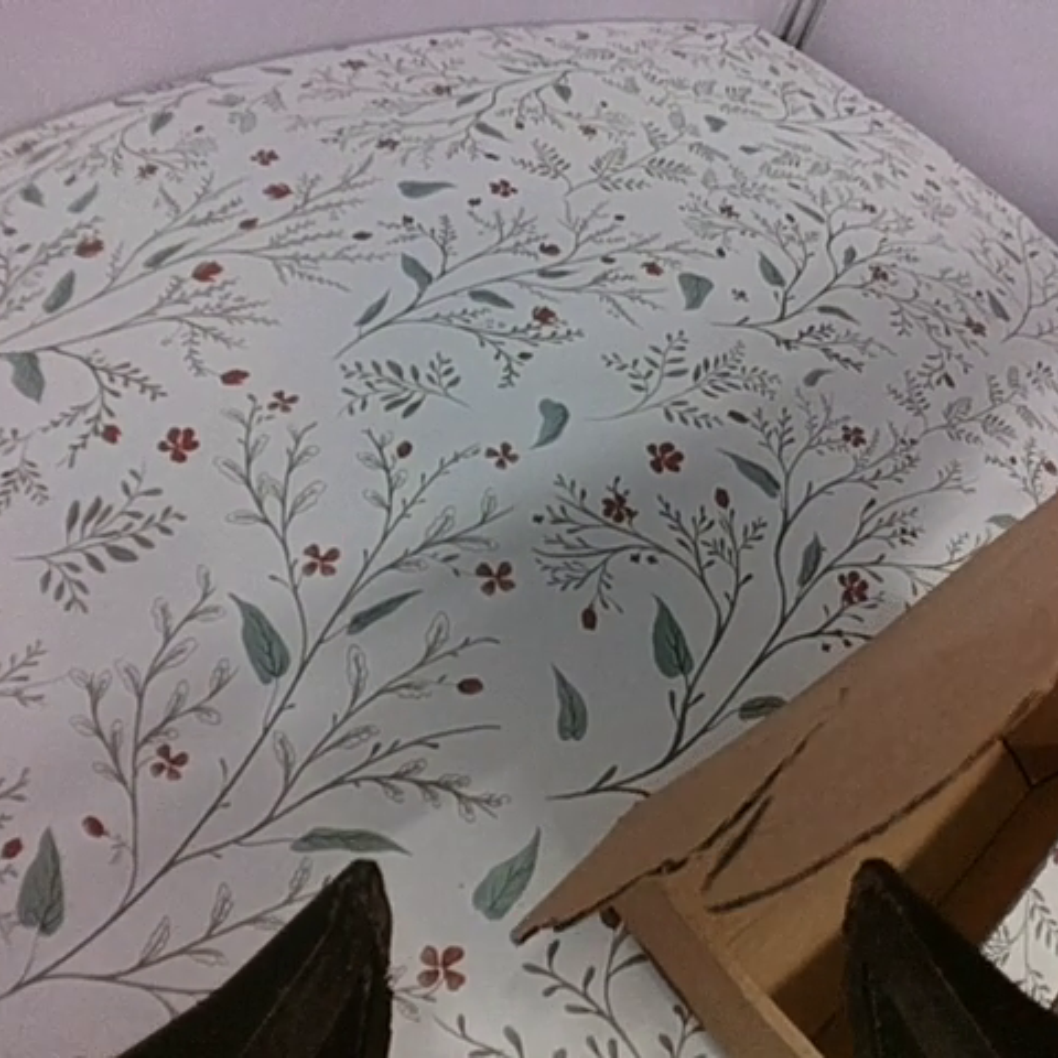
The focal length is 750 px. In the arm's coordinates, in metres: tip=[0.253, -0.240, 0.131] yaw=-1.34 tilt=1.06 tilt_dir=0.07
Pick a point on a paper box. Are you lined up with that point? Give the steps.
Paper box: at (968, 799)
Going straight down, the gripper lands at: (497, 939)
Gap right in the picture: about 0.173 m
Gap up in the picture: about 0.048 m
Picture right, in the arm's axes = (cos(yaw), sin(yaw)) = (cos(-1.34), sin(-1.34)) = (0.229, -0.973)
Picture up, in the arm's axes = (-sin(yaw), cos(yaw)) = (0.973, 0.229)
Move = gap right * picture right + gap up * picture up = 0.173 * (0.229, -0.973) + 0.048 * (0.973, 0.229) = (0.086, -0.157) m
Goal = tip + move = (0.253, -0.240) + (0.086, -0.157) = (0.339, -0.397) m
Distance to move = sqrt(0.086^2 + (-0.157)^2) = 0.179 m
Lined up (within 0.02 m)? 0.179 >= 0.02, so no
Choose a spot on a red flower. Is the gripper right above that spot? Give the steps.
Red flower: at (179, 441)
Going straight down, the gripper lands at: (497, 939)
Gap right in the picture: about -0.140 m
Gap up in the picture: about 0.160 m
Picture right, in the arm's axes = (cos(yaw), sin(yaw)) = (cos(-1.34), sin(-1.34)) = (0.229, -0.973)
Picture up, in the arm's axes = (-sin(yaw), cos(yaw)) = (0.973, 0.229)
Move = gap right * picture right + gap up * picture up = -0.140 * (0.229, -0.973) + 0.160 * (0.973, 0.229) = (0.124, 0.173) m
Goal = tip + move = (0.253, -0.240) + (0.124, 0.173) = (0.377, -0.067) m
Distance to move = sqrt(0.124^2 + 0.173^2) = 0.213 m
Lined up (within 0.02 m)? 0.213 >= 0.02, so no
